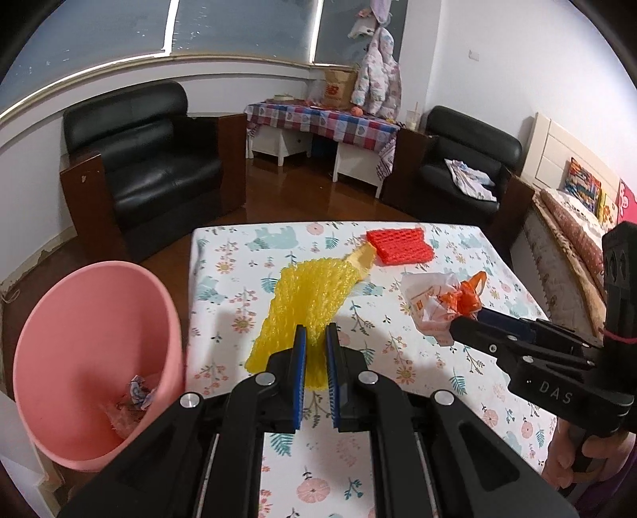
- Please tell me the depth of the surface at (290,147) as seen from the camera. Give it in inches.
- around 76.5 inches
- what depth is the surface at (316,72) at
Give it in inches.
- around 77.0 inches
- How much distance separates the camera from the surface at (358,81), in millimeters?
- around 1411 millimeters
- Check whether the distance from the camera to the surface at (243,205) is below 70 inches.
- yes
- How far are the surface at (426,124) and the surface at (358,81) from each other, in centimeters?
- around 63.3 centimeters
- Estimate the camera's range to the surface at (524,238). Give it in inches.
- around 39.8 inches
